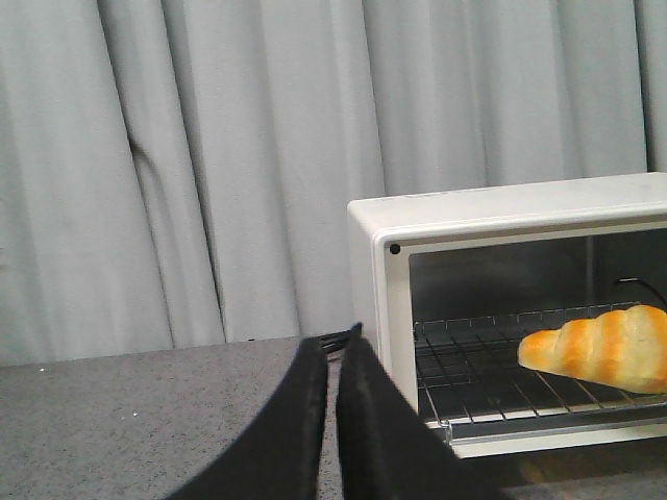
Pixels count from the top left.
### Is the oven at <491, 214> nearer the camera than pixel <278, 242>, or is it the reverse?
The oven at <491, 214>.

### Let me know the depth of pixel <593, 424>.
About 39.0 centimetres.

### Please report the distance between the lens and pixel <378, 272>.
About 37.0 centimetres.

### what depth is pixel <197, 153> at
About 70.0 centimetres.

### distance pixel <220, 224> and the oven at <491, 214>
About 41.2 centimetres.

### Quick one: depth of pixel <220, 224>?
About 69.9 centimetres.

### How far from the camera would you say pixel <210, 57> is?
About 66.3 centimetres.

